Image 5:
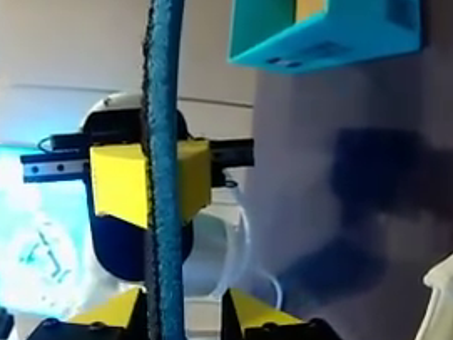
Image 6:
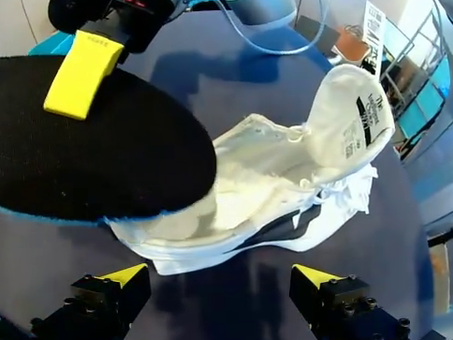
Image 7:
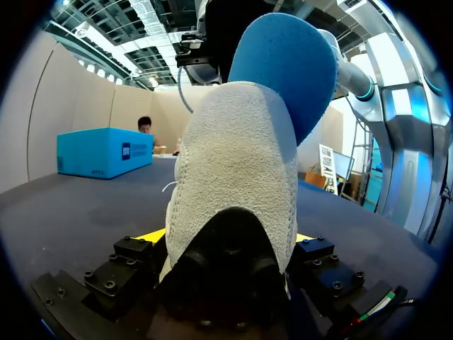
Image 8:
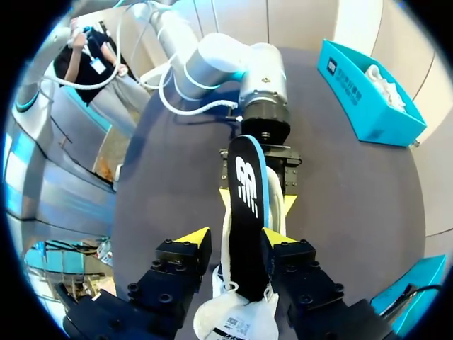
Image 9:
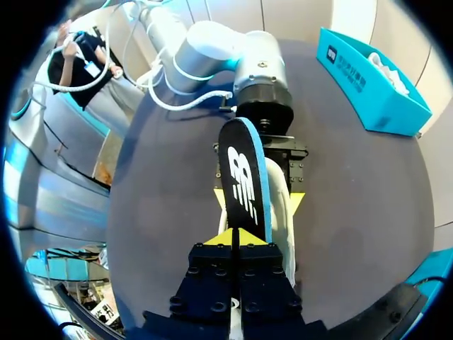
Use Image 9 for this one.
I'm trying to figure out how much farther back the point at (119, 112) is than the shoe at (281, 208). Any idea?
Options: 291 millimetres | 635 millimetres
635 millimetres
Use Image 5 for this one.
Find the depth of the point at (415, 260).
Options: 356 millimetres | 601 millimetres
356 millimetres
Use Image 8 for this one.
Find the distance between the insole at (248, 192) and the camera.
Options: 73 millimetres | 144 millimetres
144 millimetres
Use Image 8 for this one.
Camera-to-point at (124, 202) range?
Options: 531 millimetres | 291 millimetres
291 millimetres
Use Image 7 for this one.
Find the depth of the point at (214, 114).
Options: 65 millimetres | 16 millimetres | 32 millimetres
65 millimetres
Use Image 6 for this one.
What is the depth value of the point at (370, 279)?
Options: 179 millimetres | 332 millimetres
179 millimetres
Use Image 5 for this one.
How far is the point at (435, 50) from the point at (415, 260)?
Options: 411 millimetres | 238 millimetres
238 millimetres
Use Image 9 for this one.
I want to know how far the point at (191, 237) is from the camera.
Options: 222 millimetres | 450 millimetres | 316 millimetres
222 millimetres
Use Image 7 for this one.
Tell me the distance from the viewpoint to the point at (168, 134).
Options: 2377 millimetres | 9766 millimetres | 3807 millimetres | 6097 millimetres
2377 millimetres
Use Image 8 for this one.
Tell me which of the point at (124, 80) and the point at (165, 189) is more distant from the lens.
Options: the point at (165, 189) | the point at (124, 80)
the point at (124, 80)
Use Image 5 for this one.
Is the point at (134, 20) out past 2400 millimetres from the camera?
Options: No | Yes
No
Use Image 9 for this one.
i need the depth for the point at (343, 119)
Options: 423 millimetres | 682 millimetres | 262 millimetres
262 millimetres
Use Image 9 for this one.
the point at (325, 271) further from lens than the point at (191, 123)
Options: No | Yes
No
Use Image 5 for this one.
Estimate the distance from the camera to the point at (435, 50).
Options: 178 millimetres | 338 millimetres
338 millimetres
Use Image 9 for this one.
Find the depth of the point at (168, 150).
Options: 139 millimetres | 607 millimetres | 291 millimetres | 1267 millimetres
291 millimetres
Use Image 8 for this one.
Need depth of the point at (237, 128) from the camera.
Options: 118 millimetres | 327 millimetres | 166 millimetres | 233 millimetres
327 millimetres
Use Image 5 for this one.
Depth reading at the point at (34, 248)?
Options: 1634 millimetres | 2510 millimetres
1634 millimetres
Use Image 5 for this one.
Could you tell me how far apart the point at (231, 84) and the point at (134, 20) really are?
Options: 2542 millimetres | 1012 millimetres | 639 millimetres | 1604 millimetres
639 millimetres
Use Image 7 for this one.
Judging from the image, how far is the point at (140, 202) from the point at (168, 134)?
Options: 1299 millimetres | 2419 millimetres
2419 millimetres
